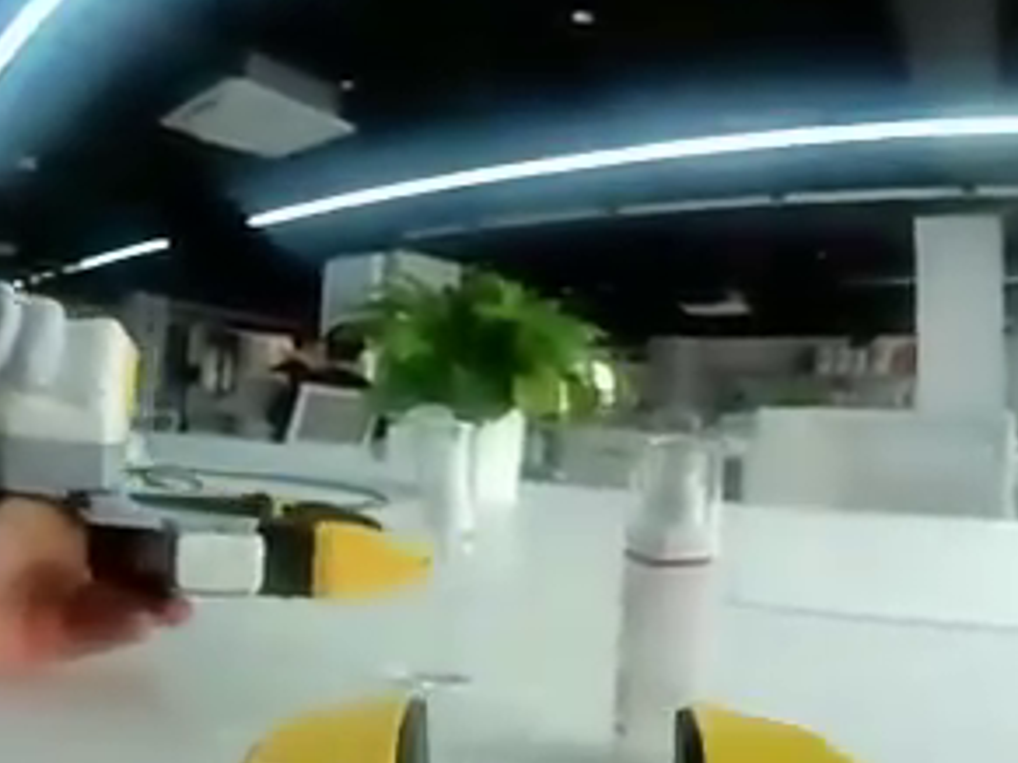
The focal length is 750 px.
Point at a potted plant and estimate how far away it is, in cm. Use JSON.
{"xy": [488, 351], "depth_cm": 93.2}
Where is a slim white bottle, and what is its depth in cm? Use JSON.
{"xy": [673, 488], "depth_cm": 24.7}
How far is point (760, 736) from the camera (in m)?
0.091
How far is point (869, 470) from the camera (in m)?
1.162
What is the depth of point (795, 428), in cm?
124.2
